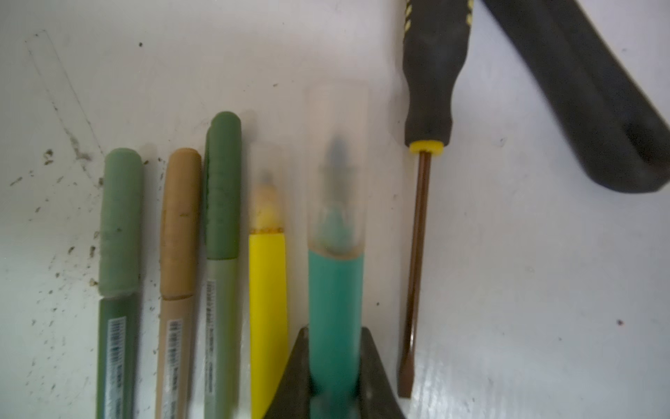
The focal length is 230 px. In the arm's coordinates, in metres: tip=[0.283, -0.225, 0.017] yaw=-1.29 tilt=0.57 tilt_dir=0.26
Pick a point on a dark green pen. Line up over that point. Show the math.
Dark green pen: pixel (118, 308)
Spot straight below the gripper: (332, 344)
Offset right in the image ≈ -0.089 m
Offset up in the image ≈ 0.013 m
Image right, in the arm's axes = (cos(yaw), sin(yaw)) = (cos(-1.29), sin(-1.29)) = (0.277, -0.961)
Image up, in the arm's axes = (-sin(yaw), cos(yaw)) = (0.961, 0.277)
Move = offset right × image right + offset up × image up = -0.089 × (0.277, -0.961) + 0.013 × (0.961, 0.277) = (-0.012, 0.089) m
Target = tip + move = (0.283, -0.225) + (-0.012, 0.089) = (0.271, -0.136) m
Length of the move = √((-0.012)² + 0.089²) = 0.090 m
Lined up before moving (within 0.02 m)? 0.090 ≥ 0.02, so no
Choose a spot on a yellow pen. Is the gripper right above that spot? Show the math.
Yellow pen: pixel (267, 290)
Spot straight below the gripper: (332, 344)
Offset right in the image ≈ -0.026 m
Offset up in the image ≈ 0.020 m
Image right, in the arm's axes = (cos(yaw), sin(yaw)) = (cos(-1.29), sin(-1.29)) = (0.277, -0.961)
Image up, in the arm's axes = (-sin(yaw), cos(yaw)) = (0.961, 0.277)
Move = offset right × image right + offset up × image up = -0.026 × (0.277, -0.961) + 0.020 × (0.961, 0.277) = (0.012, 0.031) m
Target = tip + move = (0.283, -0.225) + (0.012, 0.031) = (0.295, -0.194) m
Length of the move = √(0.012² + 0.031²) = 0.033 m
Lined up (within 0.02 m)? 0.033 ≥ 0.02, so no
